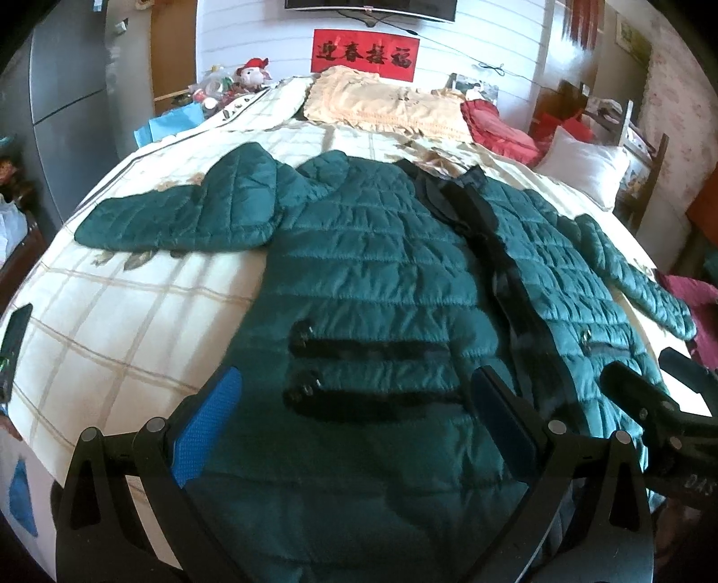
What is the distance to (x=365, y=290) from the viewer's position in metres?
0.224

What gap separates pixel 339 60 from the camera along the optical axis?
0.960m

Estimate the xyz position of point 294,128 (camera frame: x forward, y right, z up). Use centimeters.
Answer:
(67.5, -17.5, 46.8)

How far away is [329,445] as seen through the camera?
5.36 inches

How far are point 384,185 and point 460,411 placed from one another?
0.310m

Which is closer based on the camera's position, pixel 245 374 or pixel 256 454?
pixel 256 454

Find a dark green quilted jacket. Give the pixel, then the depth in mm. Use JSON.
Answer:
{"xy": [373, 278], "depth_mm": 232}

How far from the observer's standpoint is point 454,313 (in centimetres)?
20.9

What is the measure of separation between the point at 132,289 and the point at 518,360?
15.09 inches

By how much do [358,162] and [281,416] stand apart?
384 millimetres

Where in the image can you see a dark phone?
[16,332]

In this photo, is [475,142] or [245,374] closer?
[245,374]

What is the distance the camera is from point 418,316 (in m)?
0.209

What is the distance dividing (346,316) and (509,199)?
375 mm

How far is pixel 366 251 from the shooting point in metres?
0.256

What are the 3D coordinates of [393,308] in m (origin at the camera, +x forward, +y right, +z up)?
(0.214, 0.030, -0.011)

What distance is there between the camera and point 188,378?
0.603 ft

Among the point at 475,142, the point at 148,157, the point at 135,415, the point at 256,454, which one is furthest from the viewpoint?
the point at 475,142

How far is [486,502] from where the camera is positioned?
0.344 ft
